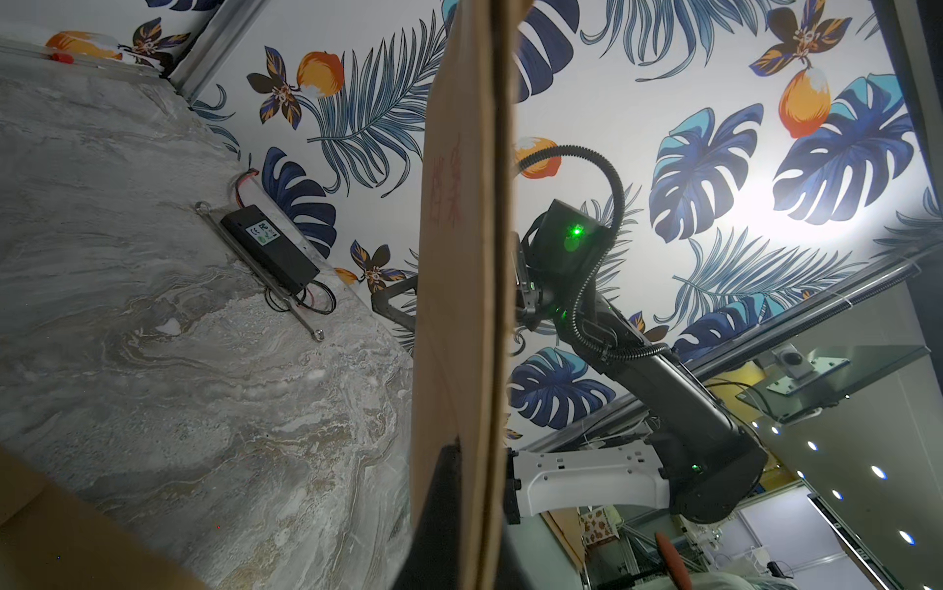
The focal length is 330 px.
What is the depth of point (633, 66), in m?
0.542
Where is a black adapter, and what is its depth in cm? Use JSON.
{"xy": [266, 244], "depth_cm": 49.7}
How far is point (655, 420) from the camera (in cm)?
41.0
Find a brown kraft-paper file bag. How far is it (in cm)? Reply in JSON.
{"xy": [483, 247], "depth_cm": 7.2}
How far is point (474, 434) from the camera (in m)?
0.075
